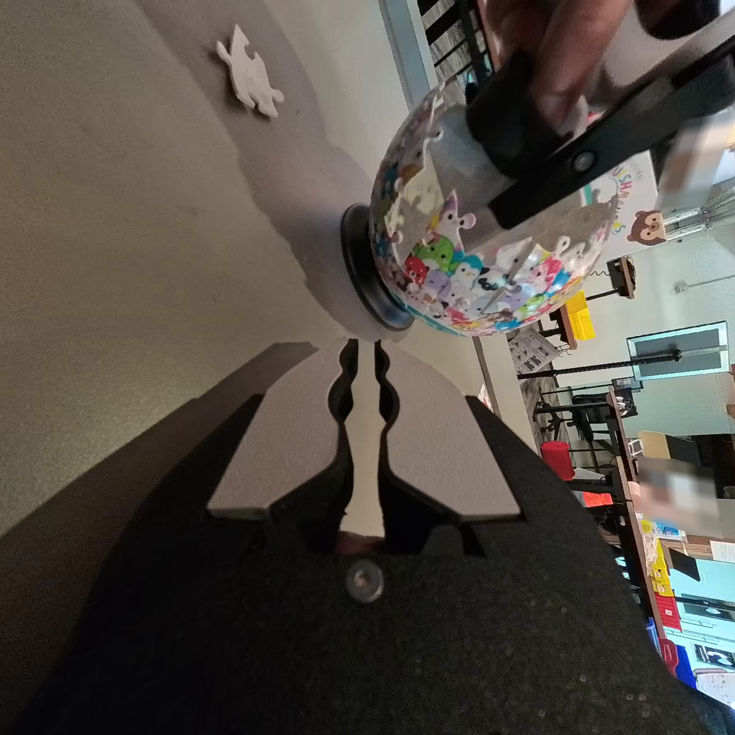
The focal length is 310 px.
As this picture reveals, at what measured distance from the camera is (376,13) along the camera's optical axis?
0.308m

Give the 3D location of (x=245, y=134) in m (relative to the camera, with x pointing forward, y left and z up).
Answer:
(0.142, 0.056, 0.107)

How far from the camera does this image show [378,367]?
12.2cm

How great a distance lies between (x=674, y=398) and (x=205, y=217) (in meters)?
6.521

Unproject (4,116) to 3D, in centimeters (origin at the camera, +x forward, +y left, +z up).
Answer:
(7.8, 9.2, 6.4)

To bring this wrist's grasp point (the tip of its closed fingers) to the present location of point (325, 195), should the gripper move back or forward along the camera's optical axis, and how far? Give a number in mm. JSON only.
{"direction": "forward", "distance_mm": 40}

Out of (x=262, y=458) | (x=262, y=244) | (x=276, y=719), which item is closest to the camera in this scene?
(x=276, y=719)

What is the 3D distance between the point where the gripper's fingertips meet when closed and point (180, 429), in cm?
8.0

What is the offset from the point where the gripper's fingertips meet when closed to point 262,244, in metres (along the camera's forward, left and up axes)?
(-0.006, 0.046, 0.045)

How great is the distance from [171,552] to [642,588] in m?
3.225

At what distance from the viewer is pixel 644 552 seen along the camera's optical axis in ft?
6.666

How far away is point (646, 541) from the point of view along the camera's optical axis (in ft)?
6.729

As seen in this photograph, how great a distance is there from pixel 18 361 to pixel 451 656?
0.106m

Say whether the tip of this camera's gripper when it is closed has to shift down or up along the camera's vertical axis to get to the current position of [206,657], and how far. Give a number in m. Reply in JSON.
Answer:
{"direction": "down", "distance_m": 0.049}

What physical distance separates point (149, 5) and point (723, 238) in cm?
708.2

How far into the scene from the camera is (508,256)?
0.130 meters

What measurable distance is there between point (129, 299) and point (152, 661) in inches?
3.52

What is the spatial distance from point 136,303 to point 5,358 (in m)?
0.031

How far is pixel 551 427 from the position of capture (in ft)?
14.250

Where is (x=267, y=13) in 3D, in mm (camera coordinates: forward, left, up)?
(170, 56, 196)

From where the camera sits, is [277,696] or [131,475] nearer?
[277,696]

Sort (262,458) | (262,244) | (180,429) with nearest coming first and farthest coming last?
(262,458)
(180,429)
(262,244)

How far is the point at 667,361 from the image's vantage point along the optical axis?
139.3 cm

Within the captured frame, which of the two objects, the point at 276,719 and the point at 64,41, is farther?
the point at 64,41

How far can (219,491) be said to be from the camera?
0.217 feet

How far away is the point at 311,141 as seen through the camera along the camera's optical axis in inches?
7.14
